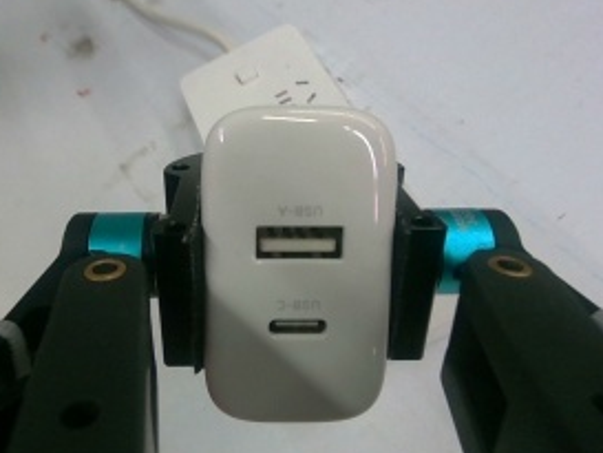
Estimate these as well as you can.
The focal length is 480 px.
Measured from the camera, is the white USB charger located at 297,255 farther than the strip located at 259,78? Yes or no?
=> No.
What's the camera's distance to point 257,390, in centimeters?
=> Point 257,390 has a depth from the camera of 9.1cm.
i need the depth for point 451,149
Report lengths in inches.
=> The z-distance from the camera to point 451,149 is 11.3in.
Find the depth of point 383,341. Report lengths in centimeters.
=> From the viewpoint of this photo, point 383,341 is 9.3cm away.
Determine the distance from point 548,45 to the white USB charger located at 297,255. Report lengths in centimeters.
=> The distance of point 548,45 from the white USB charger located at 297,255 is about 28.6cm.
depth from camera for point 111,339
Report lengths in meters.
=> The depth of point 111,339 is 0.059m.
